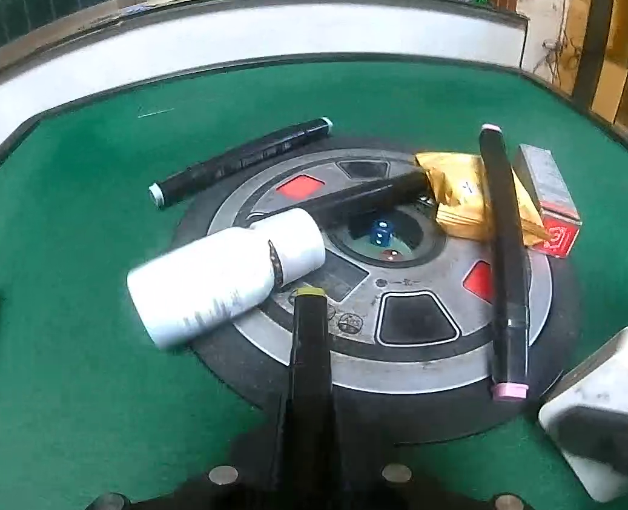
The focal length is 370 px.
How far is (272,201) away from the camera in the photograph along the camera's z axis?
0.22m

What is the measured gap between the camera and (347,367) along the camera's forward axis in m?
0.14

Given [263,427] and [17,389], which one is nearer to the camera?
[263,427]

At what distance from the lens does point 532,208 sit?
0.612 feet

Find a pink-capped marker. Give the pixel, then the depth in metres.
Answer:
(502, 262), 0.155 metres

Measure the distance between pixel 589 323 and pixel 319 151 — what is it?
216 millimetres

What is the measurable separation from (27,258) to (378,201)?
0.23 meters

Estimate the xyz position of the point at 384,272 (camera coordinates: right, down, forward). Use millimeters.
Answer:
(34, 8, 180)

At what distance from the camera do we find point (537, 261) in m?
0.19

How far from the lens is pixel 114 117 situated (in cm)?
37.9

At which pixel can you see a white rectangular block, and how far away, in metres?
(617, 377), 0.090 metres

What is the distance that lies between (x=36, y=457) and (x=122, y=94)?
0.50 m

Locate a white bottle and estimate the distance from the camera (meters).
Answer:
[224,277], 0.142 meters

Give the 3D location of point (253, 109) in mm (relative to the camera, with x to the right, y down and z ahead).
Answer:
(-58, -146, 347)

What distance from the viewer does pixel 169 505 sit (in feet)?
0.20

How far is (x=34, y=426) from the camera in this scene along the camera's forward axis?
114 mm

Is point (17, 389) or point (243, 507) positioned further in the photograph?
point (17, 389)

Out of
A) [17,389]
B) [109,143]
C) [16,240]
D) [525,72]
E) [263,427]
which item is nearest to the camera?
[263,427]

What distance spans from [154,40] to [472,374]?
3.842 feet

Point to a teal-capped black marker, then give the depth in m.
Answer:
[241,159], 0.255 m

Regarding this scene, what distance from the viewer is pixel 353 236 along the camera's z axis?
19.9 cm

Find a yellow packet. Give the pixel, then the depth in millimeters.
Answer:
[459,197], 194 millimeters
